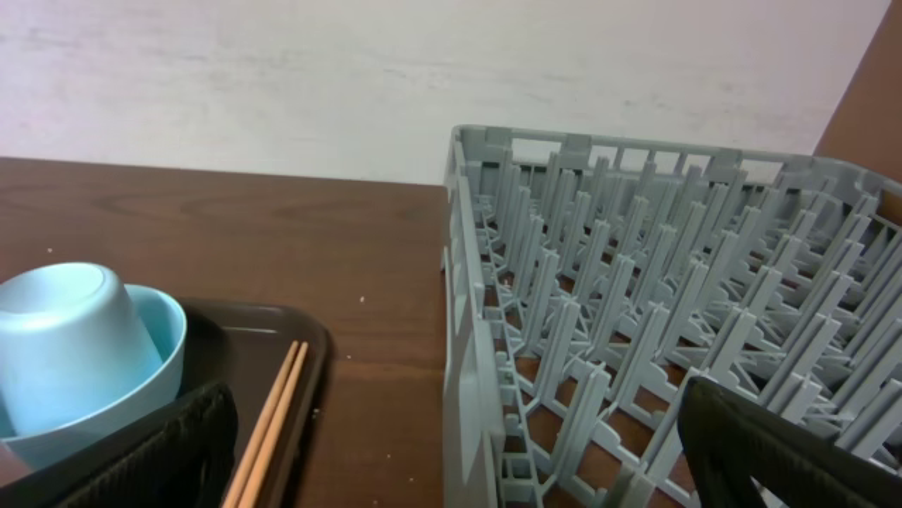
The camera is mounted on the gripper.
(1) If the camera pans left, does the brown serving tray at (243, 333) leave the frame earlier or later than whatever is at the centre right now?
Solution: later
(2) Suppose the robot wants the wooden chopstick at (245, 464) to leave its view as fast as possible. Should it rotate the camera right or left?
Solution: right
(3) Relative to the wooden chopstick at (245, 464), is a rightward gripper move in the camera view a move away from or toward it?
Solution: away from
